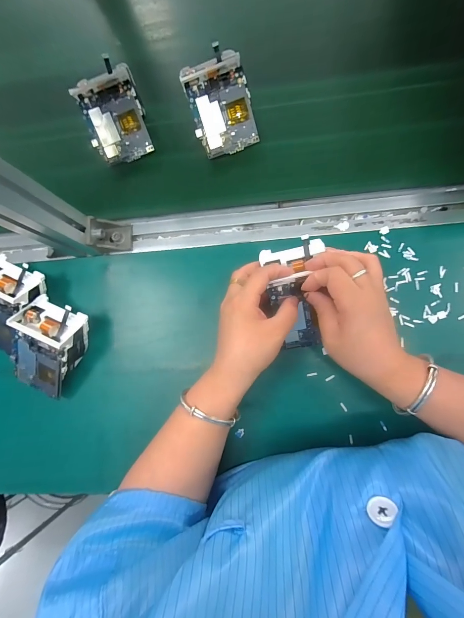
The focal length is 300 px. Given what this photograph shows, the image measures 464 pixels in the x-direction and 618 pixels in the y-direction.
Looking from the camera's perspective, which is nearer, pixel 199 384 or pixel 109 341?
pixel 199 384

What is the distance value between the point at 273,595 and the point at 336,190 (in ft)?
1.323

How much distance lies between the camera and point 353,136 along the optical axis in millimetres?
363

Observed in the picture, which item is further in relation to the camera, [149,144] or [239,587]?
[149,144]

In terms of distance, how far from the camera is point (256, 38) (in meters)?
0.503

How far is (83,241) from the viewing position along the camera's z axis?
1.163 ft

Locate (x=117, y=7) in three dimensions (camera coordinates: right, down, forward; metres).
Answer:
(-0.182, -0.481, 0.475)

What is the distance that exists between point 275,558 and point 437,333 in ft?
0.940

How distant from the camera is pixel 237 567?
0.176 metres

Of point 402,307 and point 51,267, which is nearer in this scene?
point 402,307

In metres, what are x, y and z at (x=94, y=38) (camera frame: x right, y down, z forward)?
(-0.205, -0.402, 0.443)

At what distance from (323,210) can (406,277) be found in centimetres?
12.7

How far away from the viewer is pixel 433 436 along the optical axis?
25.3cm

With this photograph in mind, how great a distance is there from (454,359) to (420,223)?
0.530 feet

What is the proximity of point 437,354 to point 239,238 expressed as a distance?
0.268 meters

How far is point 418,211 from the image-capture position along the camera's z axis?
1.202ft

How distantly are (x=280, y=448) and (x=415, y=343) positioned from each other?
198 millimetres

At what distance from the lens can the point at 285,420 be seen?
1.173 feet

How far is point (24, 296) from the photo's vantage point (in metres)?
0.355

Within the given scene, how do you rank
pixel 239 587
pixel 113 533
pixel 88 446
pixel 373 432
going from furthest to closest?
pixel 88 446
pixel 373 432
pixel 113 533
pixel 239 587

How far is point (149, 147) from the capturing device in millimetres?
393

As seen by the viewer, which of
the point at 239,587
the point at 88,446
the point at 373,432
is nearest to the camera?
the point at 239,587

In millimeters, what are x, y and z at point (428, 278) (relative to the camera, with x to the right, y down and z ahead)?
(228, -35, 345)
